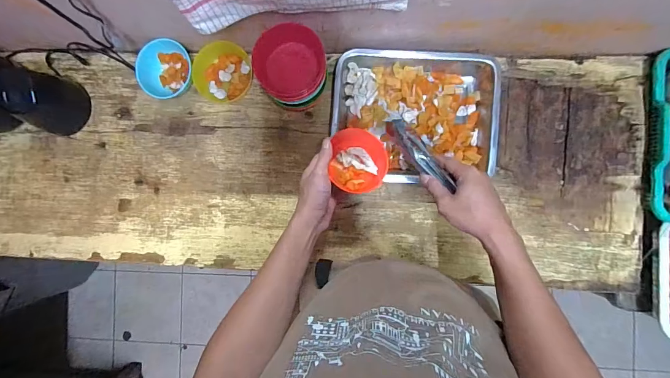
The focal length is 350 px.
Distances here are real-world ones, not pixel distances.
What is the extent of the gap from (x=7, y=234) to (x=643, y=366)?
6.884 ft

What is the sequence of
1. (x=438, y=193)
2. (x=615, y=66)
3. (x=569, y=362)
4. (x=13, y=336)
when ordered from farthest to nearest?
(x=13, y=336) > (x=615, y=66) > (x=438, y=193) > (x=569, y=362)

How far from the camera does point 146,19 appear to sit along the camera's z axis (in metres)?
0.701

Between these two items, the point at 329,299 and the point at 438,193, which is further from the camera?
the point at 438,193

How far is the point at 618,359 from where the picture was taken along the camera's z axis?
1454 millimetres

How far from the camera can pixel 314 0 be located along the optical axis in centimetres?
49.2

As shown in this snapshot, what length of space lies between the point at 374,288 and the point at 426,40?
1.564ft

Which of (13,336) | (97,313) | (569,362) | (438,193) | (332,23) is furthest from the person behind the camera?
(97,313)

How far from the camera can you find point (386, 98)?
70.2cm

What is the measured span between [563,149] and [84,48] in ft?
3.226

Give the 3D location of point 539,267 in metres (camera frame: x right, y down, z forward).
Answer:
(0.389, 0.150, 0.700)

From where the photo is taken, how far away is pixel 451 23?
608 millimetres

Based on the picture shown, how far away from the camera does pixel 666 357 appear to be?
1.394 metres

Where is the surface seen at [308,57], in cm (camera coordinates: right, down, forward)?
(-4.6, -22.2, 59.9)

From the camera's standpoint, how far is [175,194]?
721 millimetres

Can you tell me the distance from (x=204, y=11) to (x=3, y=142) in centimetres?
60.9

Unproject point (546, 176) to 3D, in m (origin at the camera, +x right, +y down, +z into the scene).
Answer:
(0.403, -0.023, 0.702)

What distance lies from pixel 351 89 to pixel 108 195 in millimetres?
553

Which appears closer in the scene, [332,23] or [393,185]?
[332,23]

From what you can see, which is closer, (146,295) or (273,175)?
(273,175)

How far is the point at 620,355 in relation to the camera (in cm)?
143.6

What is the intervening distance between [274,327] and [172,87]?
54.6 cm

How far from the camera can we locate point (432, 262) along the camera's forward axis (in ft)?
2.292
